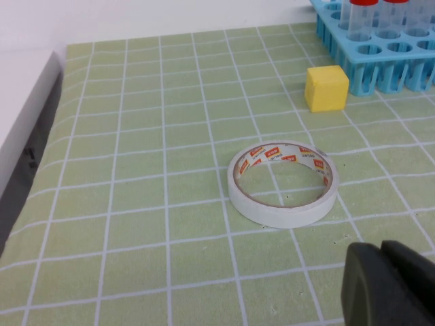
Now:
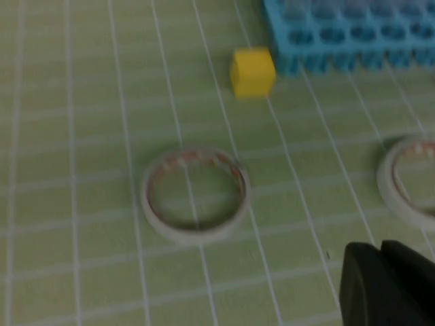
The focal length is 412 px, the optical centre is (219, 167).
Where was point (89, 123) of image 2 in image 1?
[181, 138]
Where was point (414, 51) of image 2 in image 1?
out of view
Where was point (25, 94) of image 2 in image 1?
[128, 123]
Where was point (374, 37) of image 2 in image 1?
out of view
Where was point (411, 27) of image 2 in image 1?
out of view
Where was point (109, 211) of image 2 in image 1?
[196, 195]
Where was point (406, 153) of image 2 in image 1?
out of view
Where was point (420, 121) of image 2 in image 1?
out of view
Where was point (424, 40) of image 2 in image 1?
out of view
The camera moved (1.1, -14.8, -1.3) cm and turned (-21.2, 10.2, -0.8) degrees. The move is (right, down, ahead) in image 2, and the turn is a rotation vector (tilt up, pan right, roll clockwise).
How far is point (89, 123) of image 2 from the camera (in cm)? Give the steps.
Match in image 1: (181, 138)
Lens distortion: small
Corrected for the turn = (181, 138) rotated by (21.2, -10.2, 0.8) degrees = (98, -33)
Disparity in y = -33 - 123 = -156 px
Pixels from centre = -33 - 167 = -200 px
Depth = (focal length * move down - pixels from centre * move ahead) / disparity = (412 * (-14.8) - (-200) * (-1.3)) / (-156) = (-6097.6 - 260) / (-156) = -6357.6 / (-156) = 40.8 cm
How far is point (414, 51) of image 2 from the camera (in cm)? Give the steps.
Match in image 1: out of view, so can't triangulate
Depth by eye ~ 48.1 cm
